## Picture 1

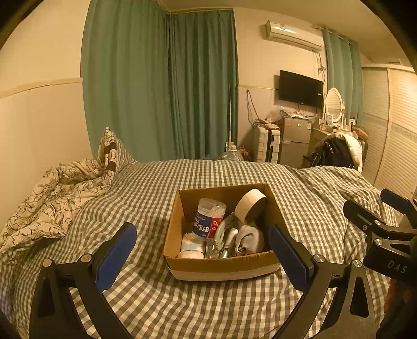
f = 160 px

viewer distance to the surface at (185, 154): 8 feet.
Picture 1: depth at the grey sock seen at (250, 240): 1 foot.
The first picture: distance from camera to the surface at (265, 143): 6 feet.
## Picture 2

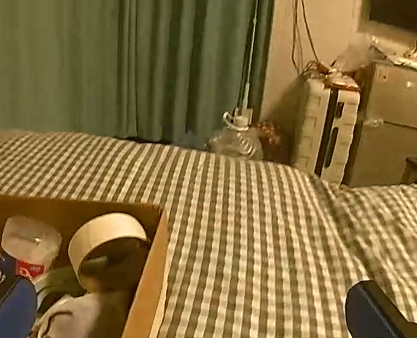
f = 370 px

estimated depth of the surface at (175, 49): 7 feet.
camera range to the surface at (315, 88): 6 feet.
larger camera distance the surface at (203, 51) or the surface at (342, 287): The surface at (203, 51).
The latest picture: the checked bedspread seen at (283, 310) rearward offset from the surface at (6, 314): 1 foot.
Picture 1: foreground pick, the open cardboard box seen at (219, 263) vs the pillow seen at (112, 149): The open cardboard box.
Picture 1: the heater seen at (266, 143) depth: 6 feet.
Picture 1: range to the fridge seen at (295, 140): 6 feet.
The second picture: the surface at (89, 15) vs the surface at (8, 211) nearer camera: The surface at (8, 211).
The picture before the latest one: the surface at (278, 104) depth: 6 feet.
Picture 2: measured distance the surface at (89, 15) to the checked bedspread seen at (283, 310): 6 feet.
